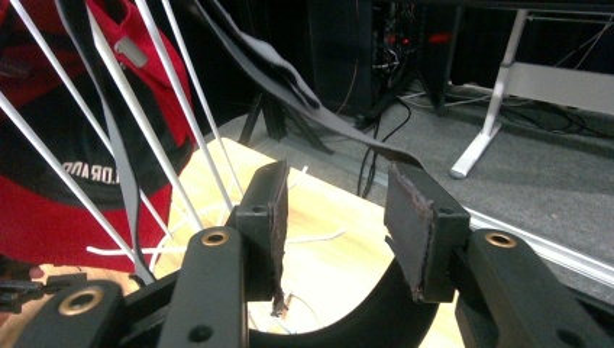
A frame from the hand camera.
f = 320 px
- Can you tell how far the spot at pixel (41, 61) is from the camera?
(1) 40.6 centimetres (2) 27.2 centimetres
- 2
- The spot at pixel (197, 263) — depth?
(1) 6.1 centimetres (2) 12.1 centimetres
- 1
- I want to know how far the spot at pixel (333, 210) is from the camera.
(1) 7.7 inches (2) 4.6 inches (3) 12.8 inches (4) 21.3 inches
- 4
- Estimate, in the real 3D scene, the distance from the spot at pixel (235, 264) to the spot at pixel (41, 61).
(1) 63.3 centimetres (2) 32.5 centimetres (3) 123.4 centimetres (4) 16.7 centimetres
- 2
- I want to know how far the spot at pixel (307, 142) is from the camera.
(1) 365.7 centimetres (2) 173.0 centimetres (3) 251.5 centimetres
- 2
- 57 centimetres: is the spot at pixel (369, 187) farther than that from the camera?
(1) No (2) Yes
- 2
